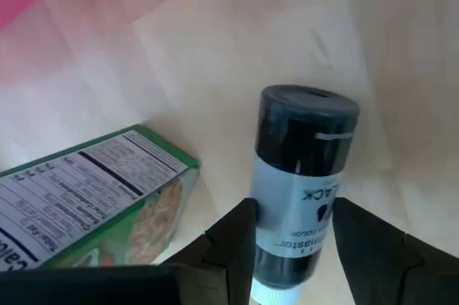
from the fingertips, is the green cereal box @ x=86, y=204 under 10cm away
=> Yes
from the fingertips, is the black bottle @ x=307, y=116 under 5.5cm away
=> Yes
